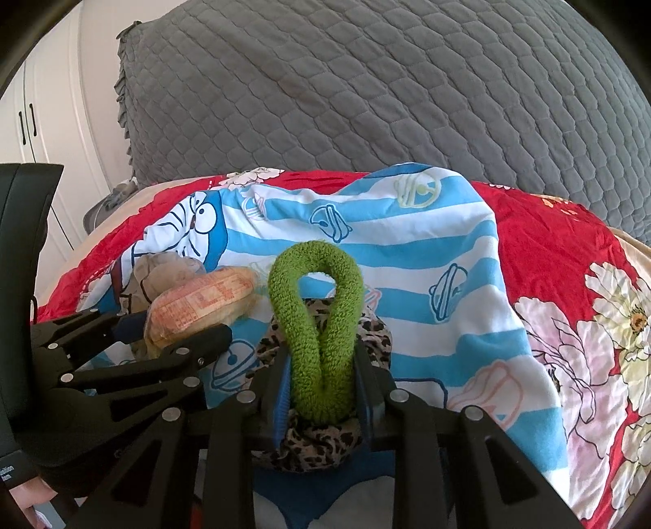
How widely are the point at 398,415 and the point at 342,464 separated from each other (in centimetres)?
5.2

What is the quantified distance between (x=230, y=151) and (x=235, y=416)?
0.53m

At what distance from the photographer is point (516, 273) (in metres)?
0.16

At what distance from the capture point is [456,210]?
153 mm

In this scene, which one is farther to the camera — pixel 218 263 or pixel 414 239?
pixel 218 263

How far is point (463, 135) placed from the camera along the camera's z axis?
0.31 metres

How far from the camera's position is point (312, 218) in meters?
0.21

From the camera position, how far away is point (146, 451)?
4.2cm

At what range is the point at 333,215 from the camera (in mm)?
199

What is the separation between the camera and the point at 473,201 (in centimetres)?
14.8

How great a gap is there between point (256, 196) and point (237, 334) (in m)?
0.14

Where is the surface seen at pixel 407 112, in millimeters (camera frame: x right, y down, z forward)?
(134, -271, 321)

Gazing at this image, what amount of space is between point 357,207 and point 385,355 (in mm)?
121

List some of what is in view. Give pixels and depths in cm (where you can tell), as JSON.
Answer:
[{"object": "grey quilted pillow", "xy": [366, 93], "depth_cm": 32.0}, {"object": "red floral sheet", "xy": [549, 252]}, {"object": "leopard scrunchie", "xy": [313, 441], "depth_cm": 8.3}, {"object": "green fuzzy scrunchie", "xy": [315, 321], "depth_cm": 10.8}, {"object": "striped cartoon cloth", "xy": [427, 264], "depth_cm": 16.7}]

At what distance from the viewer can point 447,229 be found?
15.9 cm

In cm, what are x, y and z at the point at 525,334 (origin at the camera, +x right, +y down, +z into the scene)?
(8.4, 2.2, 7.8)

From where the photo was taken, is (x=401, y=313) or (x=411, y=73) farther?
(x=411, y=73)

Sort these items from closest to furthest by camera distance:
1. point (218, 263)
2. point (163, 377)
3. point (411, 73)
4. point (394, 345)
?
point (163, 377), point (394, 345), point (218, 263), point (411, 73)
